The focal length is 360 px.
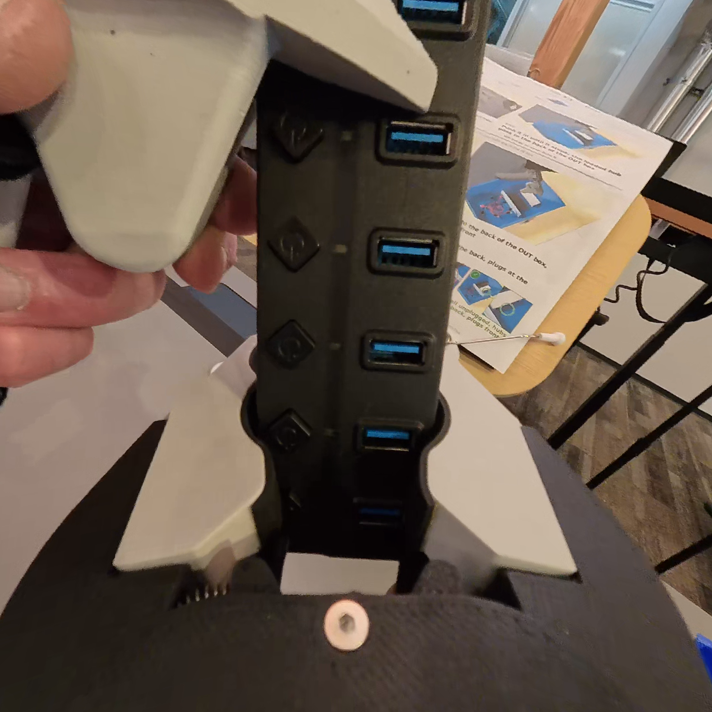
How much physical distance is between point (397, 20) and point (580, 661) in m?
0.10

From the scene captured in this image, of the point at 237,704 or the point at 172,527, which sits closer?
the point at 237,704

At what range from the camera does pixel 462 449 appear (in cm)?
8.3

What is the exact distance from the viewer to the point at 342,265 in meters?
0.08

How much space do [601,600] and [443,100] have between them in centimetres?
9.3

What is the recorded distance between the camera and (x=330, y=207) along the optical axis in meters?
0.08

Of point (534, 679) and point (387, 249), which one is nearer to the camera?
point (534, 679)

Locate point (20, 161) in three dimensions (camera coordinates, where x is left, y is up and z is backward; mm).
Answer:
(57, 33, -61)

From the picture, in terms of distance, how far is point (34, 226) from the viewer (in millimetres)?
95

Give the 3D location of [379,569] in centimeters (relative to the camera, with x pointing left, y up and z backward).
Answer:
(-1.9, -17.9, -29.5)

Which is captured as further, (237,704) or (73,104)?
(73,104)

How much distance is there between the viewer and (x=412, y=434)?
0.297 ft

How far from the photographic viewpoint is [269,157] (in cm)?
7.8

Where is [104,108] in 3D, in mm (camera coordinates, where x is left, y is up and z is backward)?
(41, 40, -61)

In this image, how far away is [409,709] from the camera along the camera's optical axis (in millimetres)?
40

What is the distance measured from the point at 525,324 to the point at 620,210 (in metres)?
0.13

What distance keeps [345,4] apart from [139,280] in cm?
7.9

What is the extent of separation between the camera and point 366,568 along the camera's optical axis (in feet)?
0.96

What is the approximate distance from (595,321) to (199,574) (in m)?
1.88

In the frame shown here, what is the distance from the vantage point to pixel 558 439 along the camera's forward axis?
1.79m

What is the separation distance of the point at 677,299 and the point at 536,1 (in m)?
2.76
